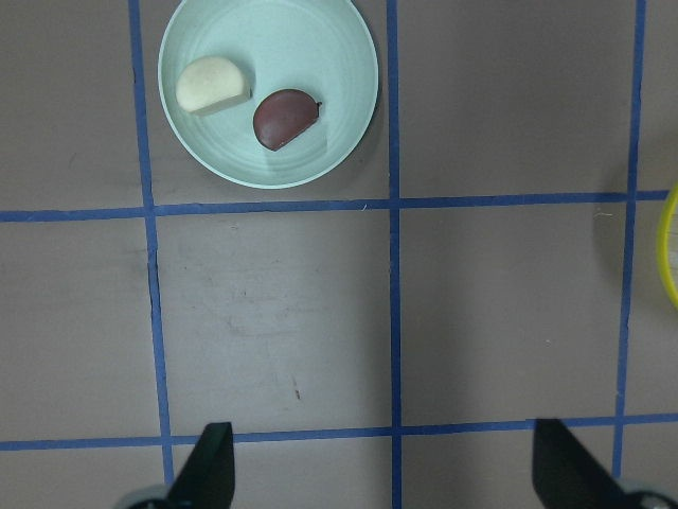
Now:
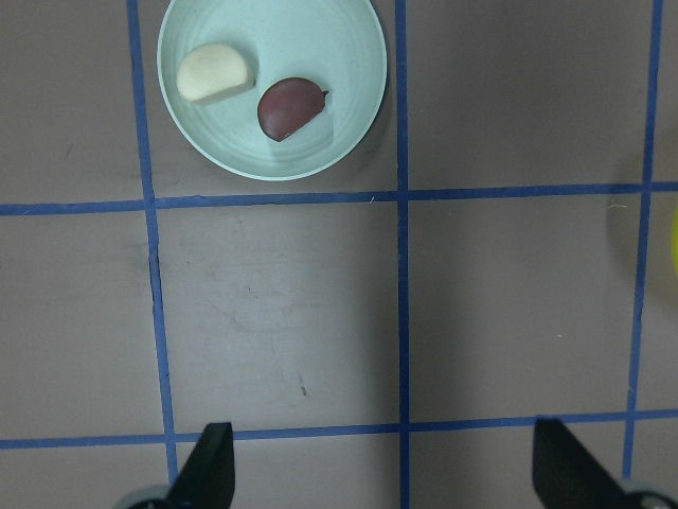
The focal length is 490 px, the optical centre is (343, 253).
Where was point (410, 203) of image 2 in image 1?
[402, 211]
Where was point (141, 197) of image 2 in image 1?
[141, 205]
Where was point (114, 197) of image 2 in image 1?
[115, 204]
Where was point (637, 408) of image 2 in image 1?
[625, 413]
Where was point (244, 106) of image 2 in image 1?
[240, 117]
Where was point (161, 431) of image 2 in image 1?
[158, 433]
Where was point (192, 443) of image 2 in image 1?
[189, 445]
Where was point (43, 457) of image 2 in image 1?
[42, 459]
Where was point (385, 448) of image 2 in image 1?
[378, 451]
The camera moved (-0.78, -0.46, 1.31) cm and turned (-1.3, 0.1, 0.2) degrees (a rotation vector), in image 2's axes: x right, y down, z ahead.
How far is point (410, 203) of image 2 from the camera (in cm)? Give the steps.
Match in image 1: (402, 211)
Lens distortion: small
With the camera's turn undone = (402, 211) rotated by (1.3, -0.1, -0.2) degrees = (401, 200)
Parallax in x = 401 - 410 = -9 px, too small to triangulate
Estimated depth: about 47.7 cm
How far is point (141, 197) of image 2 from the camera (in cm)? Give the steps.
Match in image 1: (141, 205)
Lens distortion: small
With the camera's turn undone = (141, 205) rotated by (1.3, -0.1, -0.2) degrees = (139, 194)
Parallax in y = 194 - 197 = -3 px, too small to triangulate
Estimated depth: about 46.7 cm
